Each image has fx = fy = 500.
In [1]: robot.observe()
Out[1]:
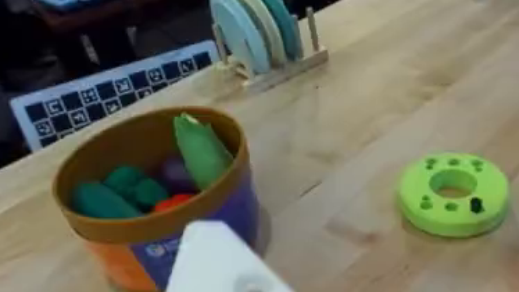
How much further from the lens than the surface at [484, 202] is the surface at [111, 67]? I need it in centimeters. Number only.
127.7
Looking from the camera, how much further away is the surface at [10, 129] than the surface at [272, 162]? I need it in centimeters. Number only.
110.1
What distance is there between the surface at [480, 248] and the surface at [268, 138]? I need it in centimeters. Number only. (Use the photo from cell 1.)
25.8
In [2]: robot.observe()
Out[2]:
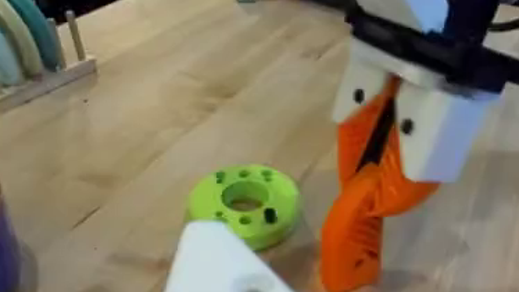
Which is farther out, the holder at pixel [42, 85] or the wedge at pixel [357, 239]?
holder
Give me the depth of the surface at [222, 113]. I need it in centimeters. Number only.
55.7
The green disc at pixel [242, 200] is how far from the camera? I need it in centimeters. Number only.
43.2
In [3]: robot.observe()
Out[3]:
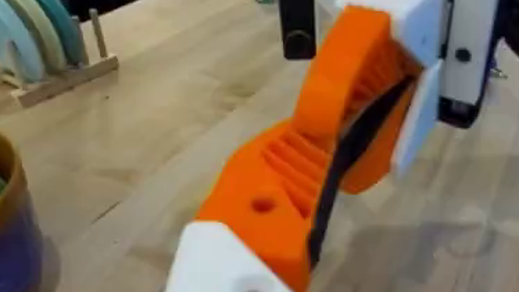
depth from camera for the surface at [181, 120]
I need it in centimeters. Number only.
54.7
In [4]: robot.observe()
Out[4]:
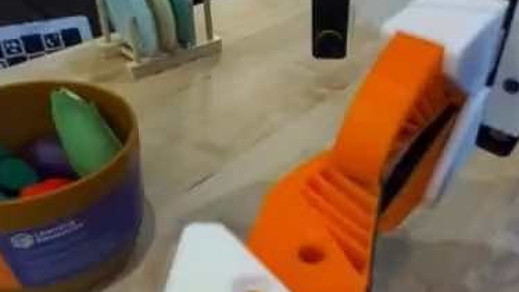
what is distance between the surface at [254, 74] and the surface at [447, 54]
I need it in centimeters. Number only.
45.0
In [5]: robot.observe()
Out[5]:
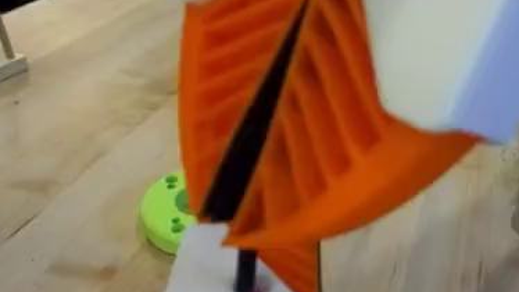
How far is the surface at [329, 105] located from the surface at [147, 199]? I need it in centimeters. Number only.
30.1
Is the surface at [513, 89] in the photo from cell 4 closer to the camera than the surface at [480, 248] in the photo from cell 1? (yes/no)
yes
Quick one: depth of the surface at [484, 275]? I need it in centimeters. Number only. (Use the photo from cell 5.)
36.2
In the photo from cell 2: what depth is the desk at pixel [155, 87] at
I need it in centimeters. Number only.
60.4
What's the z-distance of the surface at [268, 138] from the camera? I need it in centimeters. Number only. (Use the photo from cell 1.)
55.0
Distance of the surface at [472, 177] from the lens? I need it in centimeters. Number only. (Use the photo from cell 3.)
46.0
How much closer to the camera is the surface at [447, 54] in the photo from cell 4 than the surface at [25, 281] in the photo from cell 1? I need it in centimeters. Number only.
26.6
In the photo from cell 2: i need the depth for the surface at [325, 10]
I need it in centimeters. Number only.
81.6
